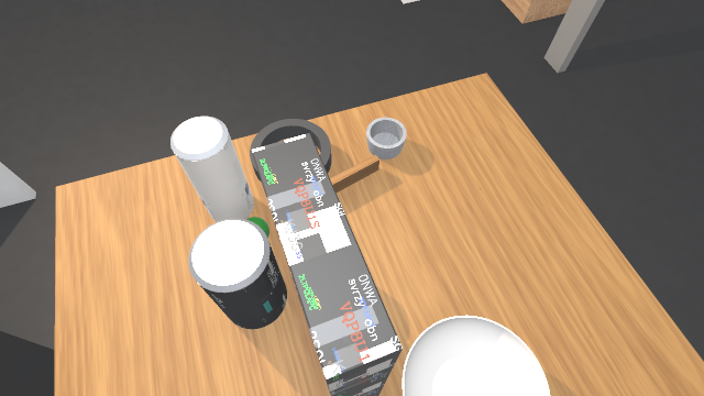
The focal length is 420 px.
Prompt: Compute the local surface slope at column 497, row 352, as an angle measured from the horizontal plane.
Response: approx. 38°

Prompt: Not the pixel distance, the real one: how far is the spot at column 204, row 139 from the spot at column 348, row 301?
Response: approx. 10 inches

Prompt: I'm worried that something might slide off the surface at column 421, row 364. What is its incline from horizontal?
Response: approx. 39°

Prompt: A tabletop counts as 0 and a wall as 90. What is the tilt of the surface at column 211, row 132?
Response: approx. 0°

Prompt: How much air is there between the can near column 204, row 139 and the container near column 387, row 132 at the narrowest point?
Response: approx. 6 inches

